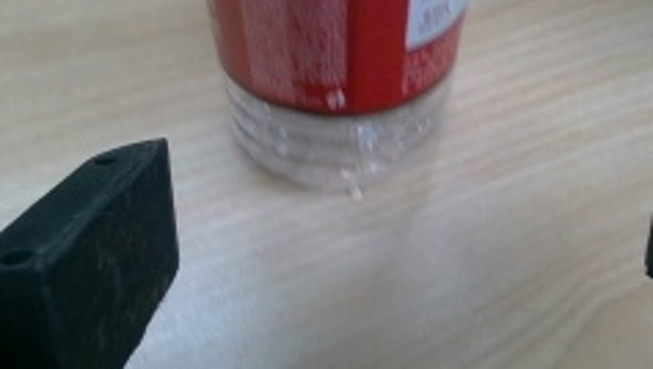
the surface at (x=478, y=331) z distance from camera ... 15 centimetres
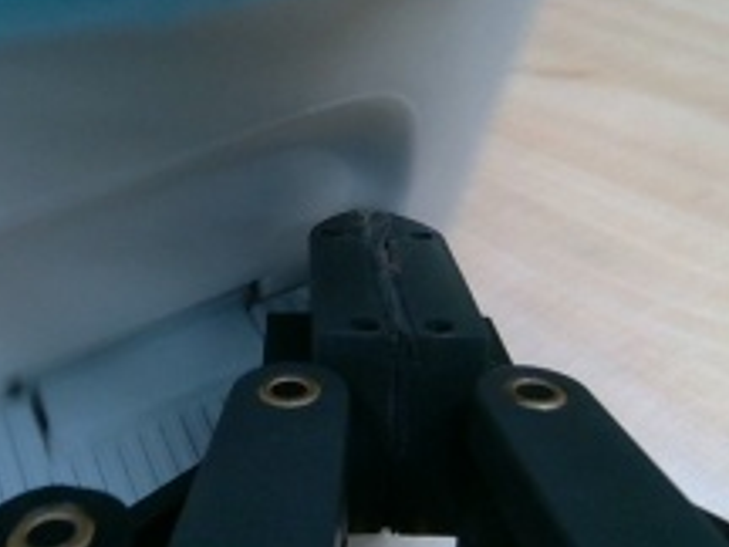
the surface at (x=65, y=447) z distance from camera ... 9 centimetres
